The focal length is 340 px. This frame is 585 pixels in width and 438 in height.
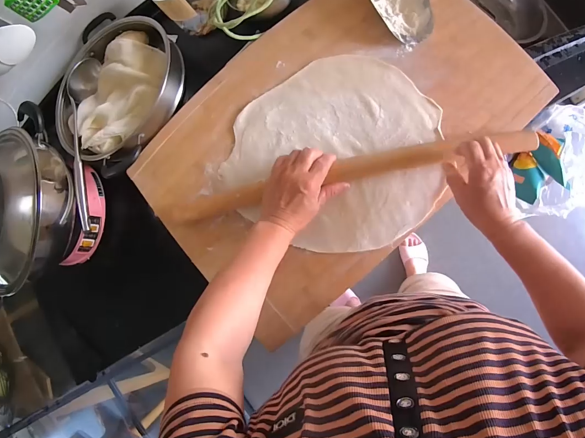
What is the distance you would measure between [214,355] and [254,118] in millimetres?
345

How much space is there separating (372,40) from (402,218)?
297 millimetres

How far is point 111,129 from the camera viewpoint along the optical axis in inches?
19.67

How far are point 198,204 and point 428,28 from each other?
17.42 inches

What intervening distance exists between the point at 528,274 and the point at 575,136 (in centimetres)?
40.8

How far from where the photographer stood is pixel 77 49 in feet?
1.701

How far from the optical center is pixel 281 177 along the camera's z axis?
43.2 centimetres

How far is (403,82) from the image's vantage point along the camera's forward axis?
0.466m

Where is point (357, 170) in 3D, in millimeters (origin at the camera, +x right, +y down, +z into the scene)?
(84, -64, 437)

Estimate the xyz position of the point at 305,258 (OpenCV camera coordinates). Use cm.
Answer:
(1.9, 5.6, 48.8)

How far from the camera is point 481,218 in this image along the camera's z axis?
35.1 cm

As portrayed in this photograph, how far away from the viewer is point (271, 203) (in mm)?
434

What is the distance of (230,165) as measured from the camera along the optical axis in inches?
20.03

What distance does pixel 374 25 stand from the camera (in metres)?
0.492

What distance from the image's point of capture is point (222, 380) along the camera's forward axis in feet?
0.956

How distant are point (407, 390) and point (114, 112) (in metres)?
0.578

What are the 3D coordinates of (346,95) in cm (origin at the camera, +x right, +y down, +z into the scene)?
(7.7, -18.3, 47.6)

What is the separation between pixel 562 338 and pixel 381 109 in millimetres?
389
